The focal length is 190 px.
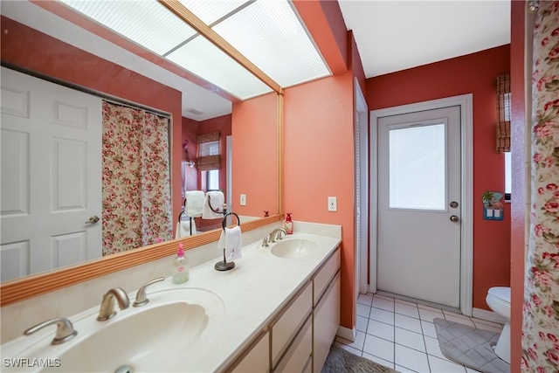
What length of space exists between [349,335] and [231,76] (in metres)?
2.21

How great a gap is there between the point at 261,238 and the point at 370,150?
1627 mm

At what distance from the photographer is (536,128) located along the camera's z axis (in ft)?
2.06

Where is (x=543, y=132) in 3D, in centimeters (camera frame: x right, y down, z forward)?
(83, -17, 61)

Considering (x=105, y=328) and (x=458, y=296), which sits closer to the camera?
(x=105, y=328)

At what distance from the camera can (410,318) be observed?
182 cm

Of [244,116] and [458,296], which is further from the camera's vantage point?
[458,296]

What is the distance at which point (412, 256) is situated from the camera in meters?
2.09

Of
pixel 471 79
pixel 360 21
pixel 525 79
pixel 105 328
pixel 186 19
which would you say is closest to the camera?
pixel 105 328

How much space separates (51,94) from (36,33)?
180 millimetres

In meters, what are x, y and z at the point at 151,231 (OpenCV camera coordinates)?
(-0.57, 0.20, 0.87)

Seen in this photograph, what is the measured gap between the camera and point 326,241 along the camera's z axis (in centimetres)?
152

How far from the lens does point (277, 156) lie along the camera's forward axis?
177 cm

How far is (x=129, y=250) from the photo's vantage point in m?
0.77

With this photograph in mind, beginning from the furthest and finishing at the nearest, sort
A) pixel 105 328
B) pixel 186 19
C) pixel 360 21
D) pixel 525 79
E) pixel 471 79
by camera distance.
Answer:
pixel 471 79 > pixel 360 21 > pixel 186 19 > pixel 525 79 > pixel 105 328

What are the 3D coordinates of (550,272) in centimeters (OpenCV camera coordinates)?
(83, 27, 60)

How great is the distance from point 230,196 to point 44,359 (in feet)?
3.21

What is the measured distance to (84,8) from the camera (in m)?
0.72

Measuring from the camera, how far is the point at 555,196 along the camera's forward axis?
588 millimetres

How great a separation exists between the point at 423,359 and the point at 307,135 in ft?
6.22

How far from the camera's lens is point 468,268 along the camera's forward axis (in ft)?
6.01

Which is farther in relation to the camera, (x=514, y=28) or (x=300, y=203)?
(x=300, y=203)

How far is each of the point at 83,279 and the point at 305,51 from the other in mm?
1719
